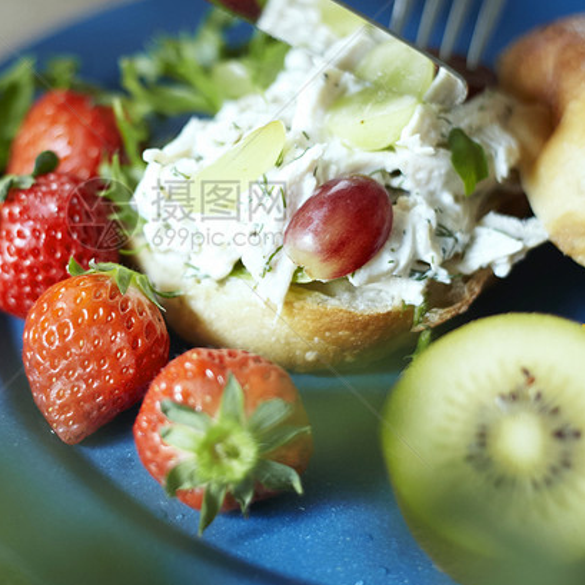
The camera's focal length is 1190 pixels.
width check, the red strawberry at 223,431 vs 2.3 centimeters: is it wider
yes
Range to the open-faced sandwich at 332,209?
23.2 centimeters
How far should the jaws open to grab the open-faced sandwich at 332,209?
8.2 centimeters
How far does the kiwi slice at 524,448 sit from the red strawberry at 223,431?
5.3 centimeters
